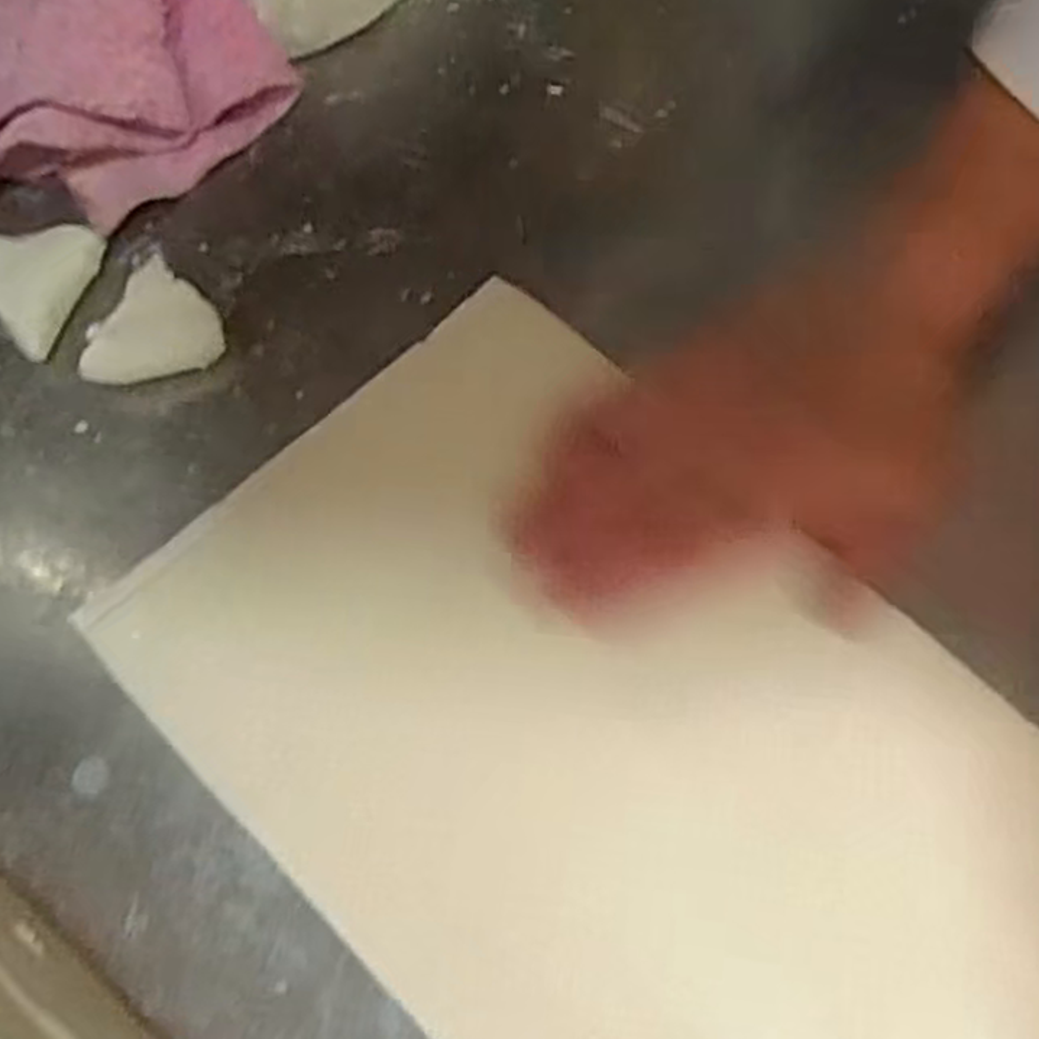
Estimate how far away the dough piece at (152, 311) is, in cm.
37.1
